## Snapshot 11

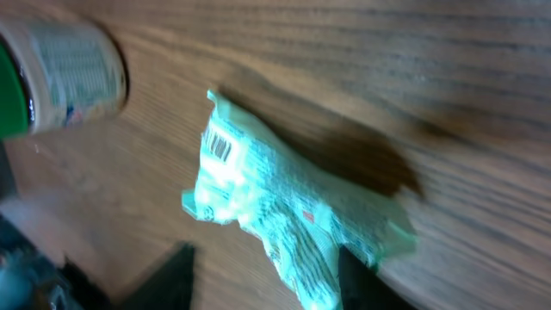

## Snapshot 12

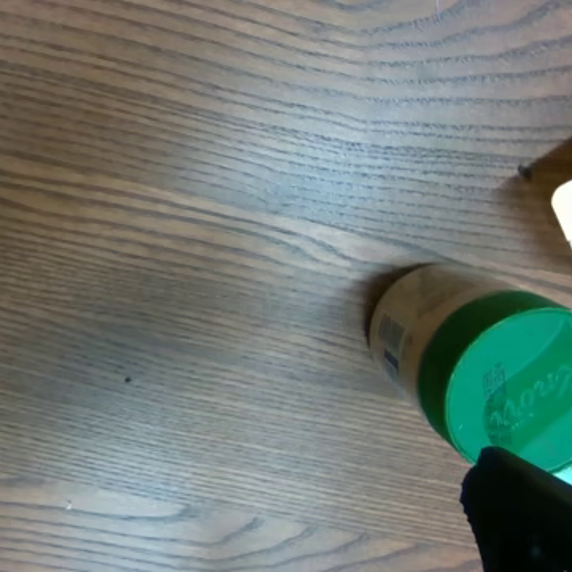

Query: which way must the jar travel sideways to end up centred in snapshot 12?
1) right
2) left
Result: 2
